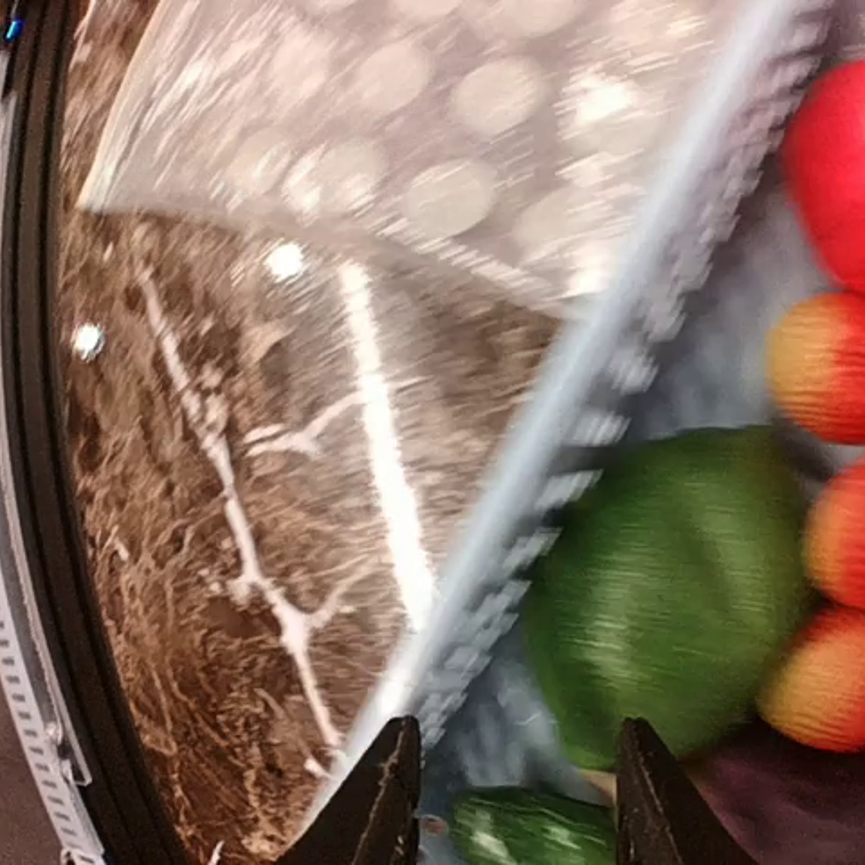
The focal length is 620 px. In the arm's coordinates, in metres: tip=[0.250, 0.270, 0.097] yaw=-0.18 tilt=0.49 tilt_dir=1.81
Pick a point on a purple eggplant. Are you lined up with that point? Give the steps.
Purple eggplant: at (858, 811)
Going straight down, the gripper lands at: (555, 669)
Offset right in the picture ≈ 0.073 m
Offset up in the picture ≈ -0.036 m
Picture right, in the arm's axes = (cos(yaw), sin(yaw)) = (cos(-0.18), sin(-0.18)) = (0.984, -0.179)
Picture up, in the arm's axes = (-sin(yaw), cos(yaw)) = (0.179, 0.984)
Move = offset right · picture right + offset up · picture up = 0.073 · (0.984, -0.179) + (-0.036) · (0.179, 0.984) = (0.065, -0.048) m
Target = tip + move = (0.250, 0.270) + (0.065, -0.048) = (0.315, 0.222) m
Length of the move = √(0.065² + (-0.048)²) = 0.081 m
Lined up (within 0.02 m)? 0.081 ≥ 0.02, so no
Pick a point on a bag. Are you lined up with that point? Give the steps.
Bag: at (426, 127)
Going straight down, the gripper lands at: (555, 669)
Offset right in the picture ≈ -0.051 m
Offset up in the picture ≈ 0.156 m
Picture right, in the arm's axes = (cos(yaw), sin(yaw)) = (cos(-0.18), sin(-0.18)) = (0.984, -0.179)
Picture up, in the arm's axes = (-sin(yaw), cos(yaw)) = (0.179, 0.984)
Move = offset right · picture right + offset up · picture up = -0.051 · (0.984, -0.179) + 0.156 · (0.179, 0.984) = (-0.022, 0.163) m
Target = tip + move = (0.250, 0.270) + (-0.022, 0.163) = (0.228, 0.433) m
Length of the move = √((-0.022)² + 0.163²) = 0.164 m
Lined up (within 0.02 m)? 0.164 ≥ 0.02, so no
